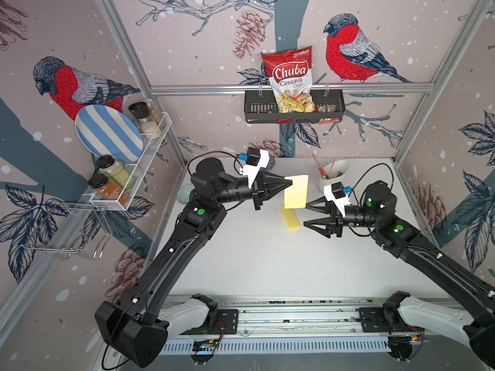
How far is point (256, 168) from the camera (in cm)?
50.1
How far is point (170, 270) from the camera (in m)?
0.43
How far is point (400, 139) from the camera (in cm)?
120.6
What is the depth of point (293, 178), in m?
0.57
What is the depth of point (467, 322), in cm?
47.7
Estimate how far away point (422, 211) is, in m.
1.07
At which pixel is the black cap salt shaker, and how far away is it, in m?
(151, 131), 0.847 m
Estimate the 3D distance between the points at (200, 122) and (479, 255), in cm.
125.1
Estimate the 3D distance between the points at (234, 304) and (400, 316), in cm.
54.1
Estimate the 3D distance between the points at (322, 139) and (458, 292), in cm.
88.7
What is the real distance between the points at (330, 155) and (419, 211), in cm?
51.3
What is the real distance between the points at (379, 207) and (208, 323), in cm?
58.6
